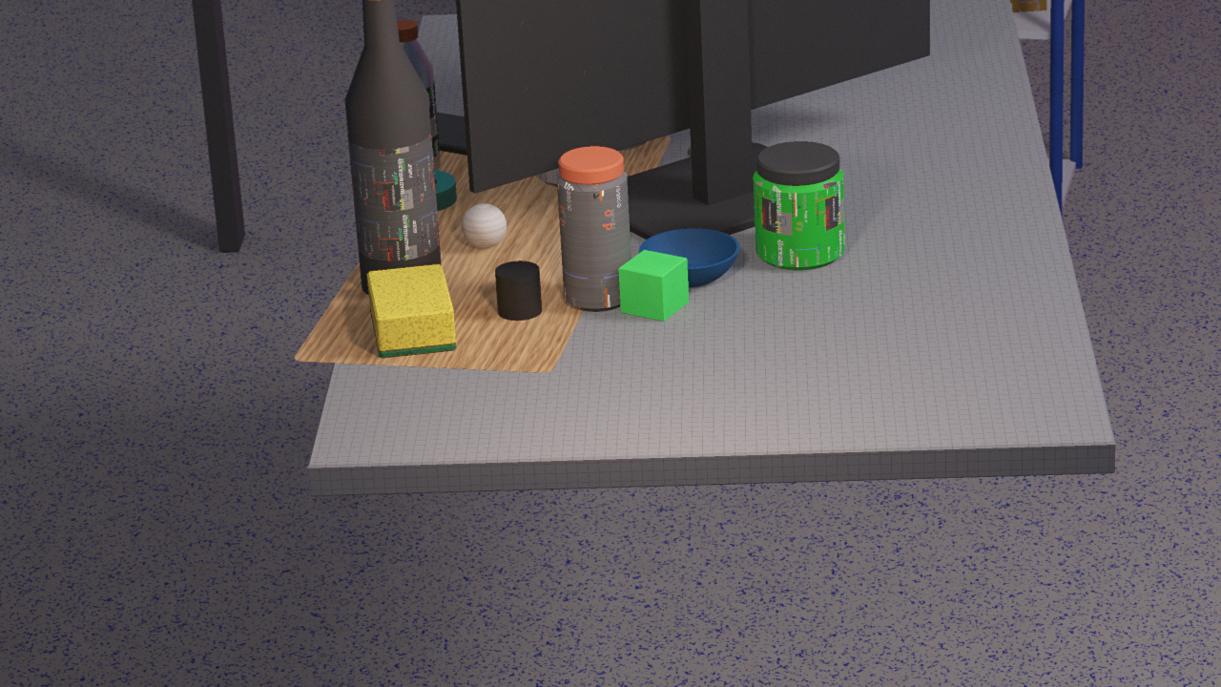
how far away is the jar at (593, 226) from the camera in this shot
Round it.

2.9 metres

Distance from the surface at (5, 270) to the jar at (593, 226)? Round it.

2.3 metres

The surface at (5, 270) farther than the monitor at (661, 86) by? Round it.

1.9 metres

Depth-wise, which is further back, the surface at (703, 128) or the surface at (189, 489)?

The surface at (189, 489)

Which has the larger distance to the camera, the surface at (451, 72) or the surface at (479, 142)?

The surface at (451, 72)

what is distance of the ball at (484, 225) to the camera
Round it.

3.1 metres

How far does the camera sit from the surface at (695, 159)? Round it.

3.1 metres

